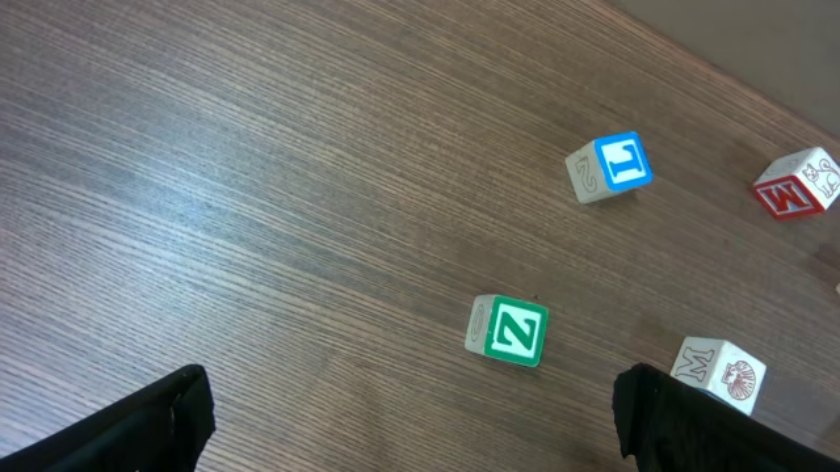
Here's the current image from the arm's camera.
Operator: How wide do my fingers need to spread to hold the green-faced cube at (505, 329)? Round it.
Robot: It's about 0.04 m across.
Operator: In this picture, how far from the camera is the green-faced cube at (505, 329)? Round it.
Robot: The camera is 0.21 m from the green-faced cube at (505, 329).
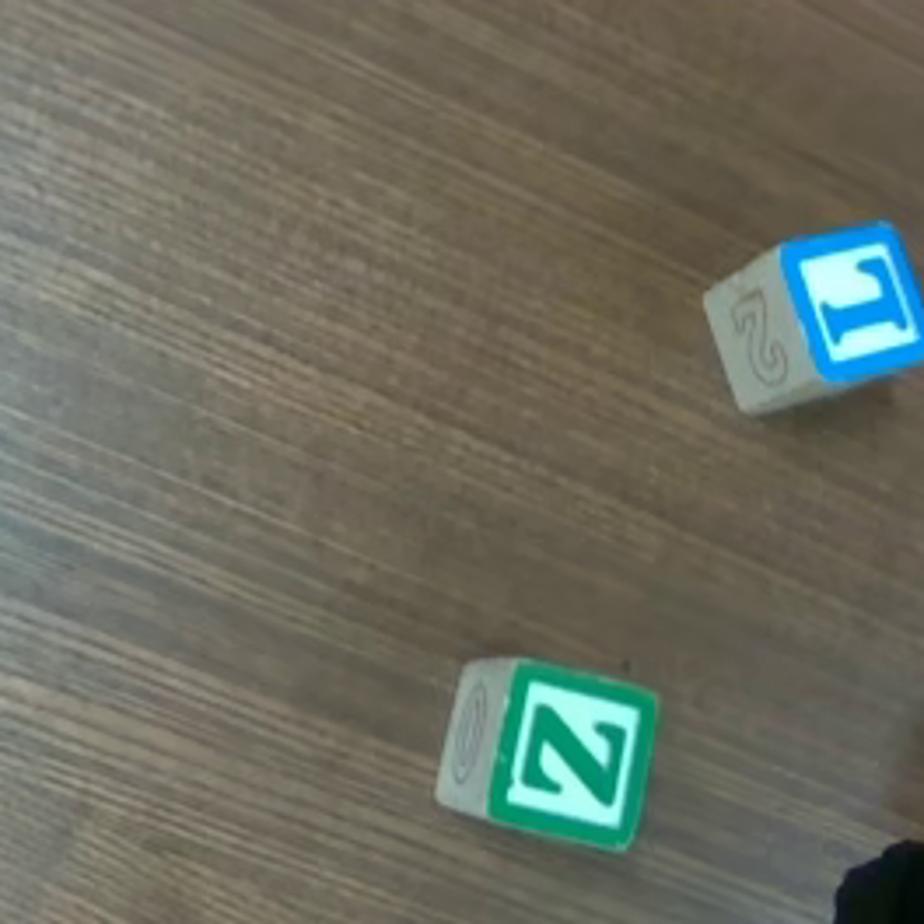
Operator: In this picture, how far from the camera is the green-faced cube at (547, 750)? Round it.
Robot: The camera is 0.21 m from the green-faced cube at (547, 750).
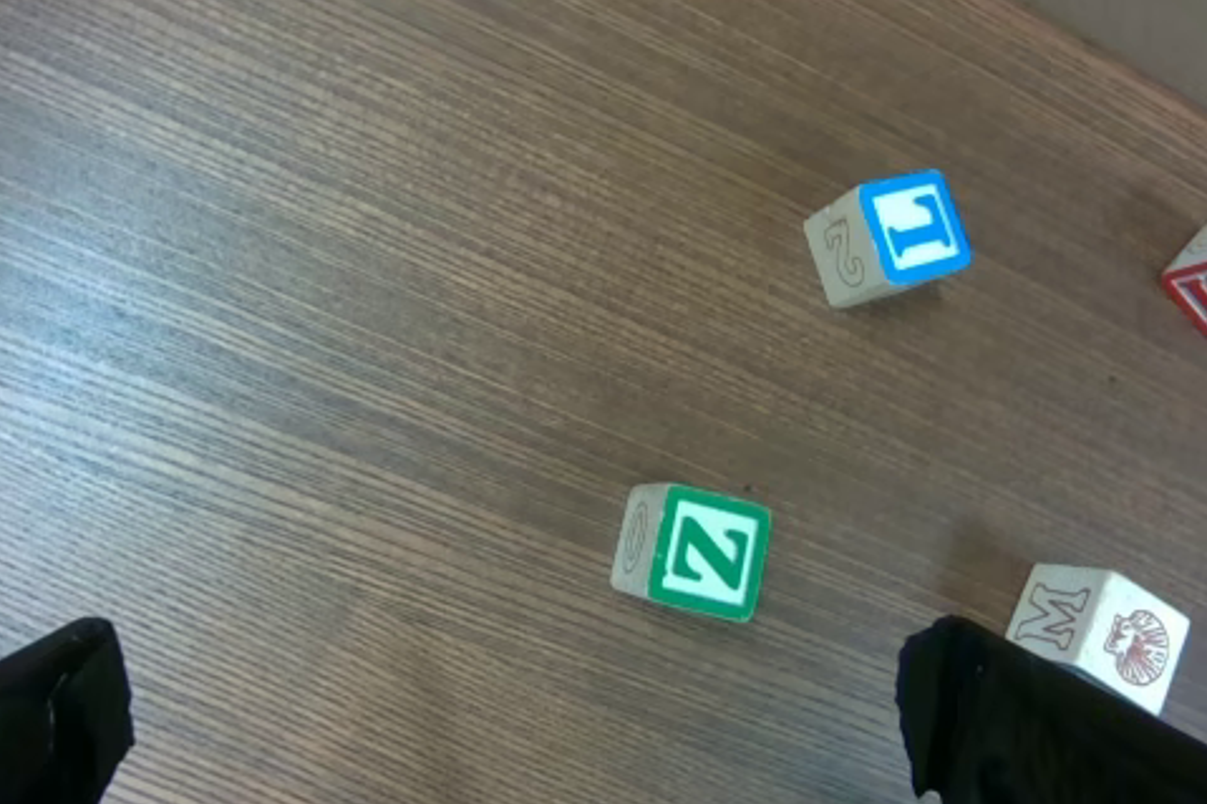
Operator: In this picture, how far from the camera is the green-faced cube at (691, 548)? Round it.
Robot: The camera is 0.21 m from the green-faced cube at (691, 548).
